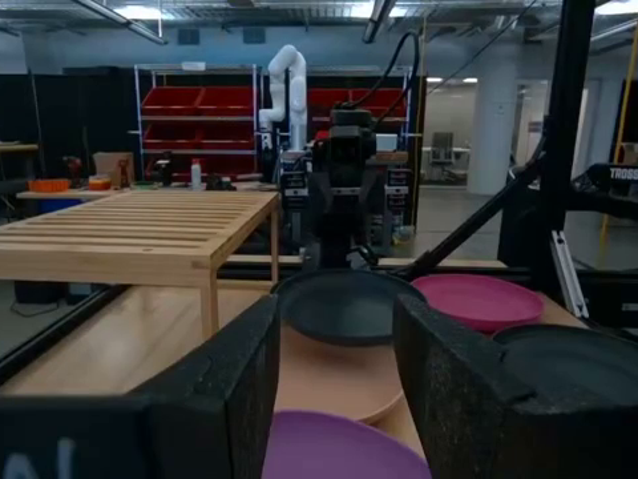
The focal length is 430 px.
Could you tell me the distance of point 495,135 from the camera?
4603 millimetres

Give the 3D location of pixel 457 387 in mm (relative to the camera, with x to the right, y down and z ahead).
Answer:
(24, 25, 74)

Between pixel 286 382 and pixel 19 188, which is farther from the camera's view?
pixel 19 188

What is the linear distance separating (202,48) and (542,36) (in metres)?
3.508

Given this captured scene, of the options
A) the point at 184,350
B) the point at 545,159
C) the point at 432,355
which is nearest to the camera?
the point at 432,355

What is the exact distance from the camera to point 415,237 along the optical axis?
334.0cm

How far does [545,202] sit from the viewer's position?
73.7cm

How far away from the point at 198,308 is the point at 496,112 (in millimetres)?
4640

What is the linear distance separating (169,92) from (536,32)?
367.7cm

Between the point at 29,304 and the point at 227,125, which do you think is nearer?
the point at 29,304

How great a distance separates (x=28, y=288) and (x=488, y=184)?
4282 mm

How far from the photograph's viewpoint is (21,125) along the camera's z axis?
4008mm

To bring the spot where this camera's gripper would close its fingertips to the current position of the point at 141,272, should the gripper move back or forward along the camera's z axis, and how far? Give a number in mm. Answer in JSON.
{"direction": "forward", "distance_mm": 240}

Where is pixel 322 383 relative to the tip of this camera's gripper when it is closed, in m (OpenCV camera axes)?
(-0.003, 0.136, 0.354)

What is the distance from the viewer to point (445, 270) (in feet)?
2.656

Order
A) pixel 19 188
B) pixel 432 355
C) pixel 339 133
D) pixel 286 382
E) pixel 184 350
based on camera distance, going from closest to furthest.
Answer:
pixel 432 355 → pixel 286 382 → pixel 184 350 → pixel 339 133 → pixel 19 188

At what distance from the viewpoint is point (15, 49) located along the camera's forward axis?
439.9cm

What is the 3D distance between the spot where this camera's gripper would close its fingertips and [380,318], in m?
0.453

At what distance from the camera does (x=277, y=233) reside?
73.4 centimetres

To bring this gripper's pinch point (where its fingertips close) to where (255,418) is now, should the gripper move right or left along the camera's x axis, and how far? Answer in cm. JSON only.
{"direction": "left", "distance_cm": 1.7}

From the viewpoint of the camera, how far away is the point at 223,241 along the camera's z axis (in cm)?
38.9

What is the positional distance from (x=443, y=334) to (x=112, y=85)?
4725 mm

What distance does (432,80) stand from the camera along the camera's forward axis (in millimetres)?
4612

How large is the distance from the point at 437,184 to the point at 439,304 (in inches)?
178.83

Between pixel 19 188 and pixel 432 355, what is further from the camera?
pixel 19 188

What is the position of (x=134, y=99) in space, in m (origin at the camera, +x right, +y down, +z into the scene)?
(-1.780, -1.354, 4.099)

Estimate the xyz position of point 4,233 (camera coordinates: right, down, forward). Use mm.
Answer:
(-308, -6, 408)
